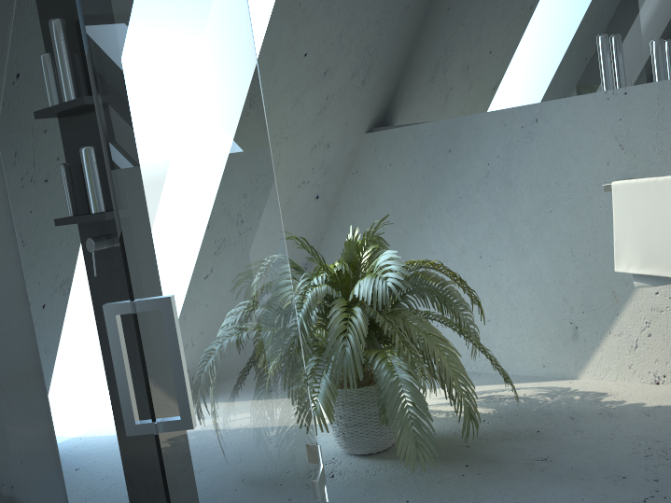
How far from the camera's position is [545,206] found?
12.0 feet

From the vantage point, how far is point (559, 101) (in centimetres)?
354

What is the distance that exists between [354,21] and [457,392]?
1.72 m

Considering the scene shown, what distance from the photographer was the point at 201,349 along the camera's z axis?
43.3 inches

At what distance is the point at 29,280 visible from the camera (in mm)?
2669

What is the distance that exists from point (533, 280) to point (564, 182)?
1.54 ft

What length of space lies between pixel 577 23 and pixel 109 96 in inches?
120

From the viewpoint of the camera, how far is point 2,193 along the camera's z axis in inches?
104

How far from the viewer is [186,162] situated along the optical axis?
45.3 inches

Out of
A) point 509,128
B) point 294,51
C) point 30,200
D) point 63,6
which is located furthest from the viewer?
point 509,128

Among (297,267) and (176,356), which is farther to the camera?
(297,267)

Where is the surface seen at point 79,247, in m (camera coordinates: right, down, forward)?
(-0.76, -0.01, 2.43)

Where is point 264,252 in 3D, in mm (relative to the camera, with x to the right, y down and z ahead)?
(-139, 2, 1612)

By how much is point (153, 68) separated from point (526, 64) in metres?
2.94

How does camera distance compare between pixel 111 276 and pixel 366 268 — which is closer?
pixel 111 276

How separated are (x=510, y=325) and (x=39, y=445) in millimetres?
2166

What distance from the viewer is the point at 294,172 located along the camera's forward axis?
3975mm

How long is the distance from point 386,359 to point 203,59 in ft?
5.27

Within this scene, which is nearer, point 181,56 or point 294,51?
point 181,56

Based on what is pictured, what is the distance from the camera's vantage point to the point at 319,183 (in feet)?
13.8

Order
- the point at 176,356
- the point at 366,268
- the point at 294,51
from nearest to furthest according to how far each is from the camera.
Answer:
the point at 176,356
the point at 366,268
the point at 294,51

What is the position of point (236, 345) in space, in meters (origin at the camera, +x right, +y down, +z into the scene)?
(-0.16, 0.15, 1.29)

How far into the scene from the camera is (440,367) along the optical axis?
115 inches
